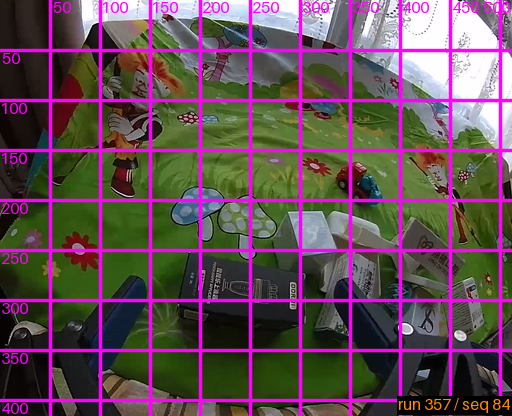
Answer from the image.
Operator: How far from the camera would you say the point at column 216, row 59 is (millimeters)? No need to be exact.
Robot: 378
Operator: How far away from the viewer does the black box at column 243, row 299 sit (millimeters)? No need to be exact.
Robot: 134
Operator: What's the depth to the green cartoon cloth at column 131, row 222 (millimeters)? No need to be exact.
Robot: 185
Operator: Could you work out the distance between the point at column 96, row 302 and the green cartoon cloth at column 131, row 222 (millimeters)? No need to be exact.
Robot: 80
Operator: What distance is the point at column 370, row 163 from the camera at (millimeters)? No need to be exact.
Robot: 343
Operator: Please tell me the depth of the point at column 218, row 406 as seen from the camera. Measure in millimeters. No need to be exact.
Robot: 112
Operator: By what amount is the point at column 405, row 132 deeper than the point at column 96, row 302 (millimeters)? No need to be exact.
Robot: 304
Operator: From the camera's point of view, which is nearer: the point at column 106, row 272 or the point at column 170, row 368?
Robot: point at column 170, row 368
